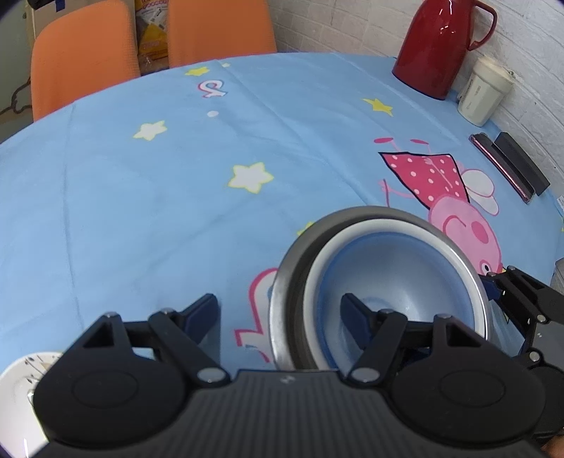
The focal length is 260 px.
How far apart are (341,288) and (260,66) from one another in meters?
0.381

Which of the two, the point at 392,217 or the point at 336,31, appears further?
the point at 336,31

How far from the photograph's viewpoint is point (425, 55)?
1.245 feet

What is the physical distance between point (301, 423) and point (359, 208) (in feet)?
0.417

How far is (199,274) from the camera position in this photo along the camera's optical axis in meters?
0.166

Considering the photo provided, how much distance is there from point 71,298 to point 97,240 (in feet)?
0.166

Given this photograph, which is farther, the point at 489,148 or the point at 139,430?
the point at 489,148

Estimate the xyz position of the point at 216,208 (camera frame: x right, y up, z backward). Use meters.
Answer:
(-0.058, 0.021, -0.198)

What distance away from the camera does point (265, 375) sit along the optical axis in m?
0.060

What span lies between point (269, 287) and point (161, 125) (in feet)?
0.708

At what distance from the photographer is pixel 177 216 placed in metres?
0.188

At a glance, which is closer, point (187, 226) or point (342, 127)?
point (187, 226)

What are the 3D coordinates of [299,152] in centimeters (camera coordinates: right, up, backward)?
(0.8, 8.1, -25.0)

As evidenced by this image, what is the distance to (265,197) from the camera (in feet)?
0.693

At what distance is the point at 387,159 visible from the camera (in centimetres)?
27.1

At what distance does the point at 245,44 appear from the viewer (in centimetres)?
70.2

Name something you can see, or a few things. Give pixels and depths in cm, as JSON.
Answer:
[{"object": "white brick wall", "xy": [352, 25], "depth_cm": 59.7}, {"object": "smooth sky-blue cloth", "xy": [158, 197], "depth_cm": 19.5}, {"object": "glossy red thermos jug", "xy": [437, 49], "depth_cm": 35.6}, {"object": "cream cup", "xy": [485, 93], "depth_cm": 35.0}]

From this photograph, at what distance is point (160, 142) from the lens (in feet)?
0.758
